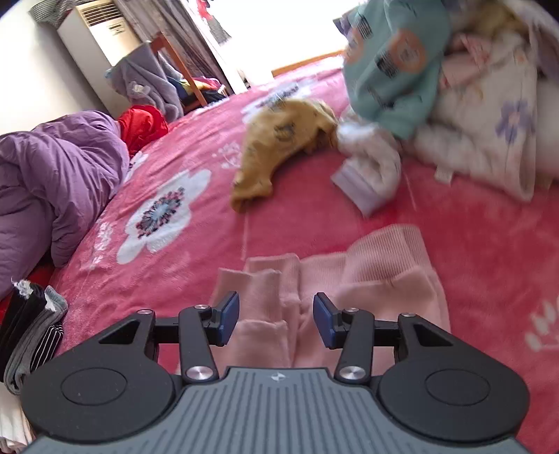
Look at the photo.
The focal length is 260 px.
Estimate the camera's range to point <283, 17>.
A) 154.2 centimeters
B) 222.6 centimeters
B

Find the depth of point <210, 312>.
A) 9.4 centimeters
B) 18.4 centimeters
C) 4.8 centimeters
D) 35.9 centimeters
A

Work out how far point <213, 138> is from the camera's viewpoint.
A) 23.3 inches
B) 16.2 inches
A

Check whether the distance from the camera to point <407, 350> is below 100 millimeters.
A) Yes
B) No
A

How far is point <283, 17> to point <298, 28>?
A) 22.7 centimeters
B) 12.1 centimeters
A

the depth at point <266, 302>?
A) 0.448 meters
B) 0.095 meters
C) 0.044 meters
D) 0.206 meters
D

